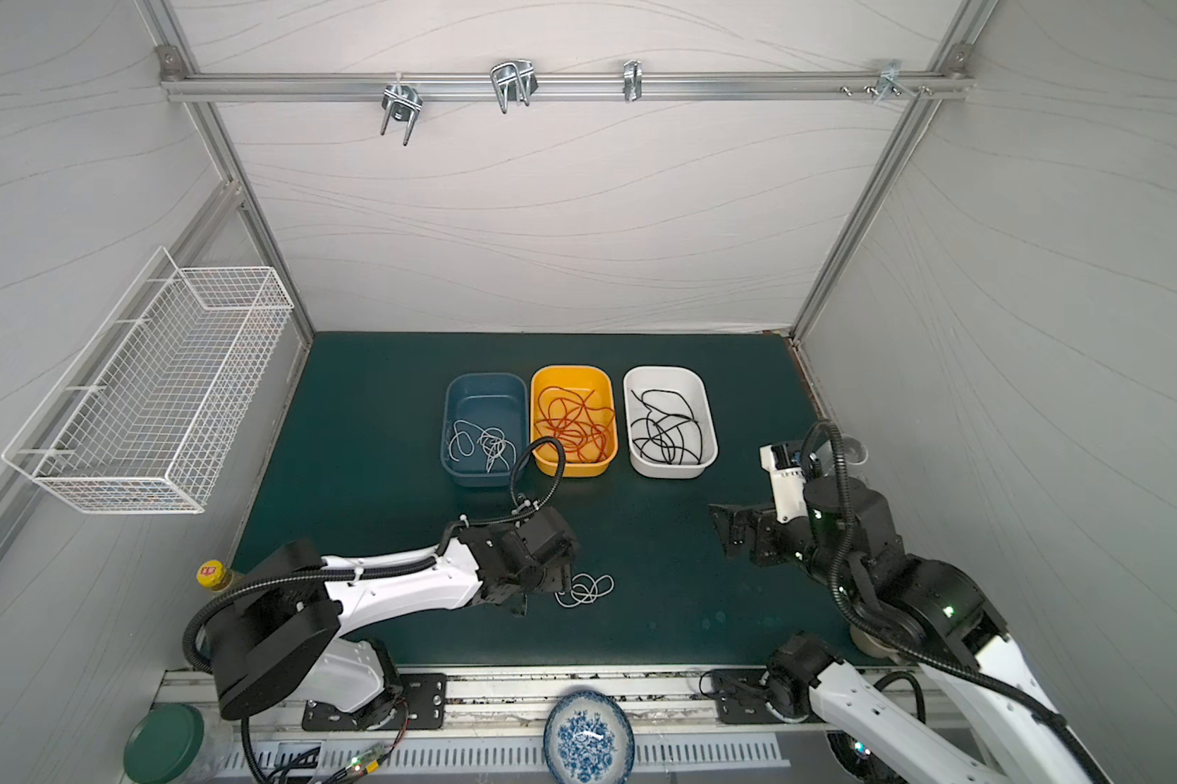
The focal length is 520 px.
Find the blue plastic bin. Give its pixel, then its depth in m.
(486, 417), 1.082 m
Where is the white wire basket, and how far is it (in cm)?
(144, 420), 68.6 cm
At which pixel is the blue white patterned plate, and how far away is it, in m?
(588, 746), 0.710 m
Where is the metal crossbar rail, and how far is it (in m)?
(174, 87), 0.786 m
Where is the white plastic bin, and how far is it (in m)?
(672, 433), 1.048 m
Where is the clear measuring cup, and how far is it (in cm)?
(850, 444), 82.3 cm
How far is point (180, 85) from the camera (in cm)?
78.1
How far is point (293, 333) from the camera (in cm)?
121.9
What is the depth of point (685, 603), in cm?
83.6
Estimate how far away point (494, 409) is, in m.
1.080
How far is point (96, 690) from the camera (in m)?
0.656
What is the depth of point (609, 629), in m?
0.823
